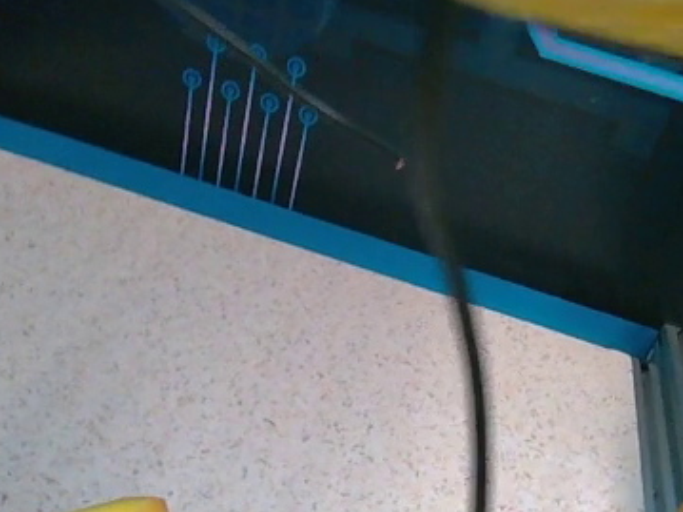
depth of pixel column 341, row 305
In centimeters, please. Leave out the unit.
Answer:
59.1
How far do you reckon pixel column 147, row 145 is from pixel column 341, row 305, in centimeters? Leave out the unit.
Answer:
27.0
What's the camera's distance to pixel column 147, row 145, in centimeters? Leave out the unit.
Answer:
72.6
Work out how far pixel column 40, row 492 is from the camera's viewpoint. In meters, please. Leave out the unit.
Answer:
0.403
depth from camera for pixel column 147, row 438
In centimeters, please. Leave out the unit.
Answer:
44.5
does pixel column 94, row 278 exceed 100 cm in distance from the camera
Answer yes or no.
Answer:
no
